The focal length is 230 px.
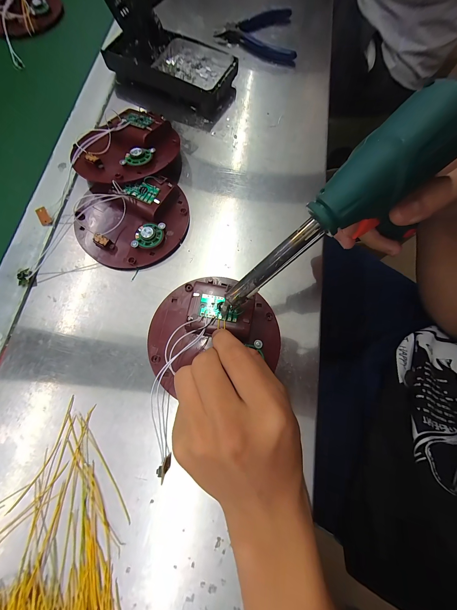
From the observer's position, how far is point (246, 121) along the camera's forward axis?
30.3 centimetres

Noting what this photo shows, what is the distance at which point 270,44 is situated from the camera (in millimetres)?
342

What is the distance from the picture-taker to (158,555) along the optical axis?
0.174 m

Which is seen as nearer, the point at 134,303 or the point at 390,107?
the point at 134,303

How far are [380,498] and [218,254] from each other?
1.053ft

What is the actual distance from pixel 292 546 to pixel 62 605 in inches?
6.87

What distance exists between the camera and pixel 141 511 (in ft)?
0.595

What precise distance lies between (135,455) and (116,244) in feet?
0.660

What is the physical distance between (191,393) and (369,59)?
824 millimetres

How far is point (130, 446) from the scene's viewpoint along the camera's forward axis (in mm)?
193

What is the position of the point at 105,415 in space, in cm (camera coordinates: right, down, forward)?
(-10.8, 9.7, 20.1)

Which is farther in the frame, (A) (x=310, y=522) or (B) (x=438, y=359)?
(B) (x=438, y=359)

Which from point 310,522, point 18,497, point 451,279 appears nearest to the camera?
point 310,522

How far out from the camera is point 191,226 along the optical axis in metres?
0.255

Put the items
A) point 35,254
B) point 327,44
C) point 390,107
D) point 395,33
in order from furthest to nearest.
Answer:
1. point 390,107
2. point 395,33
3. point 327,44
4. point 35,254

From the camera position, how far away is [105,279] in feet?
0.776

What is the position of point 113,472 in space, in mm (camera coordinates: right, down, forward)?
(-95, 137, 188)

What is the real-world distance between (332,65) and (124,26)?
1.703 ft

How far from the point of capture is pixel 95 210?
0.827 ft

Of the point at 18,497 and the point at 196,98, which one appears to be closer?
the point at 18,497

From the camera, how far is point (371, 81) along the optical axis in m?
0.572

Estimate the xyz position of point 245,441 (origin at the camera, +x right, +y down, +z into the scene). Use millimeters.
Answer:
(9, 72, 122)

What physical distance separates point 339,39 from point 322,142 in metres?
0.483
